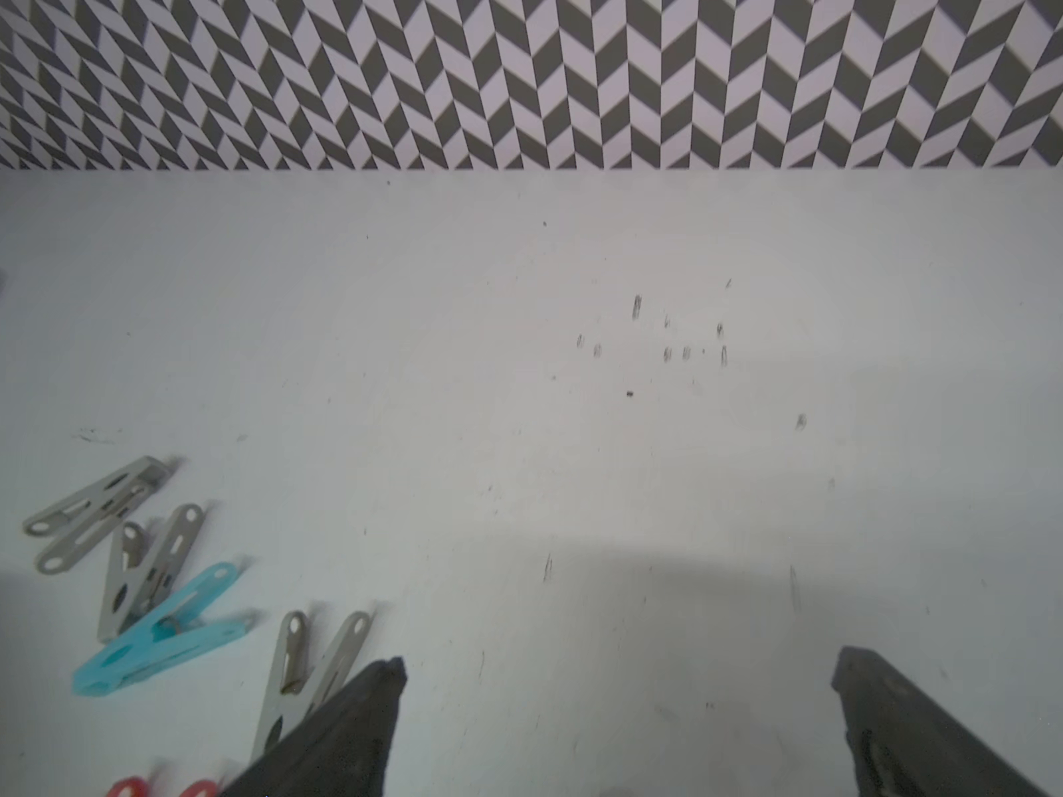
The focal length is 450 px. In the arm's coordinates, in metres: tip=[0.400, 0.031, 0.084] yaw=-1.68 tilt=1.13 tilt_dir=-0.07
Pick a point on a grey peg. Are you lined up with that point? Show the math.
Grey peg: pixel (297, 662)
Spot straight below the gripper: (610, 714)
Gap right in the picture ~ -0.118 m
Gap up in the picture ~ 0.015 m
Picture right, in the arm's axes = (cos(yaw), sin(yaw)) = (cos(-1.68), sin(-1.68)) = (-0.109, -0.994)
Picture up, in the arm's axes = (-sin(yaw), cos(yaw)) = (0.994, -0.109)
Move = gap right * picture right + gap up * picture up = -0.118 * (-0.109, -0.994) + 0.015 * (0.994, -0.109) = (0.028, 0.116) m
Goal = tip + move = (0.400, 0.031) + (0.028, 0.116) = (0.428, 0.147) m
Length of the move = sqrt(0.028**2 + 0.116**2) = 0.119 m
Lined up (within 0.02 m)? 0.119 >= 0.02, so no
